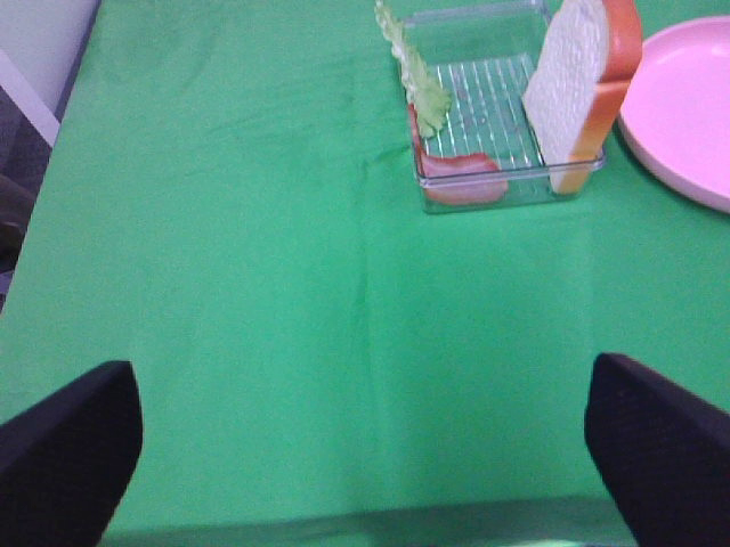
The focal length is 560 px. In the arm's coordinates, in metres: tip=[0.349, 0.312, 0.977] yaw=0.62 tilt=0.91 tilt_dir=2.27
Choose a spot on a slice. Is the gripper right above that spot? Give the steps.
Slice: pixel (576, 90)
Going straight down, the gripper lands at: (391, 518)
Error right in the image ≈ 0.132 m
Error up in the image ≈ 0.255 m
Image right, in the arm's axes = (cos(yaw), sin(yaw)) = (cos(0.62), sin(0.62)) = (0.814, 0.581)
Image up, in the arm's axes = (-sin(yaw), cos(yaw)) = (-0.581, 0.814)
Move = error right × image right + error up × image up = 0.132 × (0.814, 0.581) + 0.255 × (-0.581, 0.814) = (-0.041, 0.284) m
Goal = tip + move = (0.349, 0.312) + (-0.041, 0.284) = (0.308, 0.596) m
Distance to move = √((-0.041)² + 0.284²) = 0.287 m
Lined up (within 0.02 m)? 0.287 ≥ 0.02, so no
